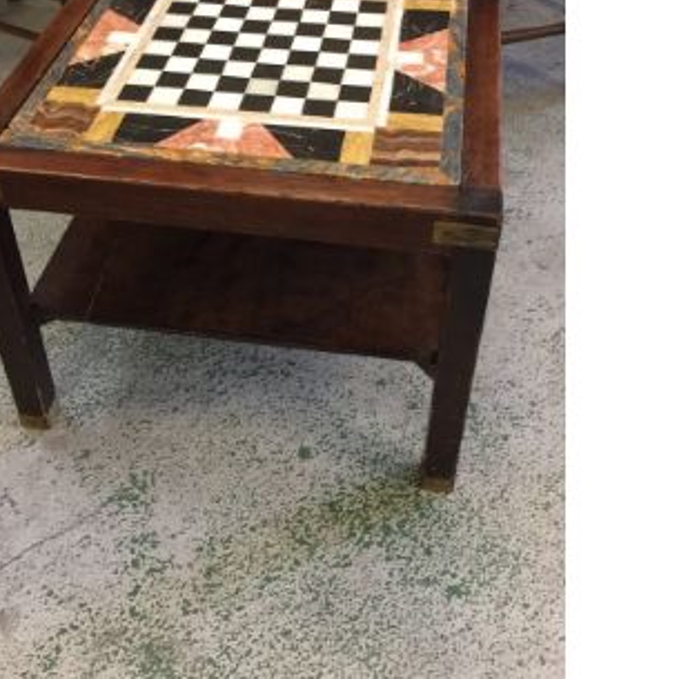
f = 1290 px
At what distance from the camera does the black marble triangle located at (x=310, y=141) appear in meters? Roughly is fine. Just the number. 1.4
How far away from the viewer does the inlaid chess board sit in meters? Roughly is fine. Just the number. 1.5
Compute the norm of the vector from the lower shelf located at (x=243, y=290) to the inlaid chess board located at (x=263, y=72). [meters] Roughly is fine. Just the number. 0.3
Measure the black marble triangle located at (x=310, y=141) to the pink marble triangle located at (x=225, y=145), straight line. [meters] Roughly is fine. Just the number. 0.1
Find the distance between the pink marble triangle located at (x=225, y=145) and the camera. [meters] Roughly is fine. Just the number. 1.4
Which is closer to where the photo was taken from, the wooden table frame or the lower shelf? wooden table frame
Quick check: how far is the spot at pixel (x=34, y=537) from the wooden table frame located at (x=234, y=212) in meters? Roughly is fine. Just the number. 0.5
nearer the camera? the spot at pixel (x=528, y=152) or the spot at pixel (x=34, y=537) spot at pixel (x=34, y=537)
